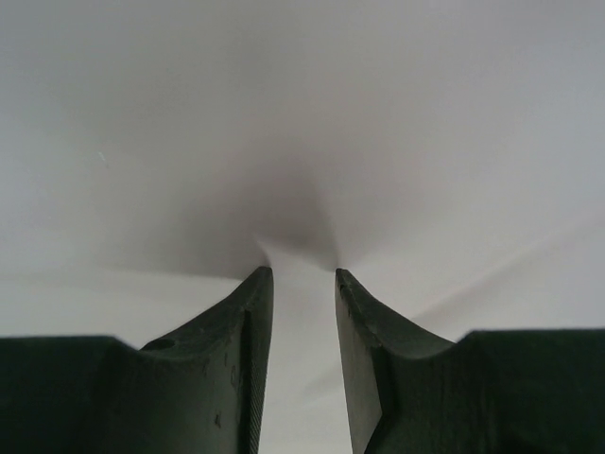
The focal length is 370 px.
(1) So how far is the point at column 311, row 45 from the point at column 200, row 68 (meters)? Reply in plain English.
Solution: 0.04 metres
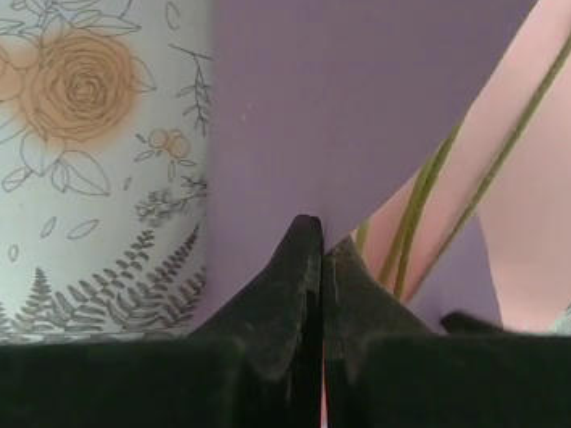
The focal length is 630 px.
(2) So how far is the point at column 205, row 125 from the point at column 402, row 286 (meters)? Reply in plain English.
Solution: 0.17 metres
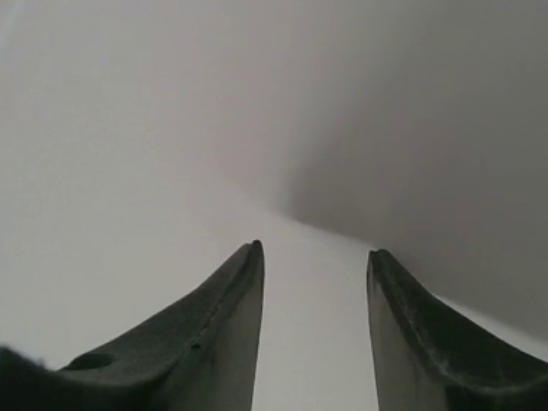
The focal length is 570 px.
(3) So how far is the point at column 406, row 214 from the point at column 206, row 193 (meters)? Reply in plain English.
Solution: 0.07 metres
